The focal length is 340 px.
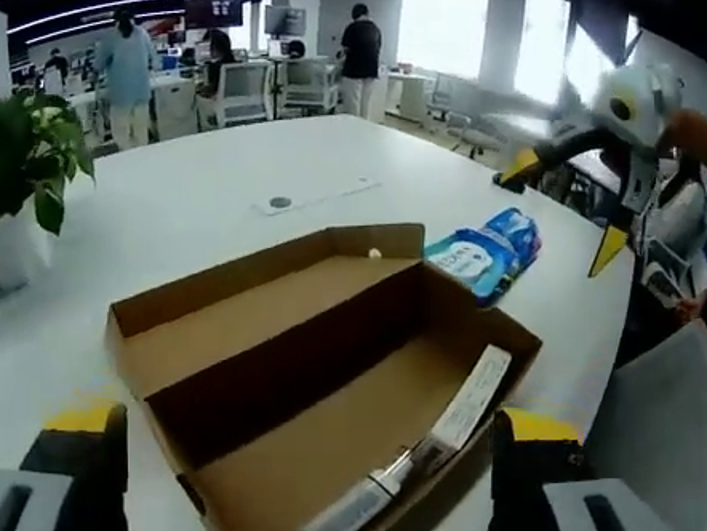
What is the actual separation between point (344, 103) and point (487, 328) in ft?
11.718

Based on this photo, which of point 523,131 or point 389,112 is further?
point 389,112

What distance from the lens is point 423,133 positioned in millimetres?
4019

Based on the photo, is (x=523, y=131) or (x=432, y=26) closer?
(x=523, y=131)

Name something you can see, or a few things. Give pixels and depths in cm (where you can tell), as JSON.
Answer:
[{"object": "grey mesh chair", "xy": [671, 445]}, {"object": "soft blue wipes pack", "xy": [485, 256], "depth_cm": 45.2}, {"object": "open brown shoe box", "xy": [312, 367], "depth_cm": 29.3}, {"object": "small round disc", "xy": [280, 202], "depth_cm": 60.2}]

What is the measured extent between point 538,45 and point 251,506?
4926 millimetres

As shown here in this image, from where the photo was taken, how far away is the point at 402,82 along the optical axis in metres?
4.184

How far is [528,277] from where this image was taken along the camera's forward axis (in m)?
0.507

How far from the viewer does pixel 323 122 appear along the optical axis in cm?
114.2

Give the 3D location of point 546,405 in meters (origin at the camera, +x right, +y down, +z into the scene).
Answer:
(0.222, 0.156, 0.312)

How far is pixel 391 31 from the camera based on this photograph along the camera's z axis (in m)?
4.325

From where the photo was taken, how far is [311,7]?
180.03 inches

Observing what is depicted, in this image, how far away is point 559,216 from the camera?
0.744 metres

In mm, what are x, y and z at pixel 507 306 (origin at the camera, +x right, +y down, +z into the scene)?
(221, 58, 444)

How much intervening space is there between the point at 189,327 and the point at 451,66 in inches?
195.52

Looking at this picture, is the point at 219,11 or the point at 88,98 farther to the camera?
the point at 219,11

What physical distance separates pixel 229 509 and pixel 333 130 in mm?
1079

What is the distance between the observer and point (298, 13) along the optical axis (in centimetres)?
291.9
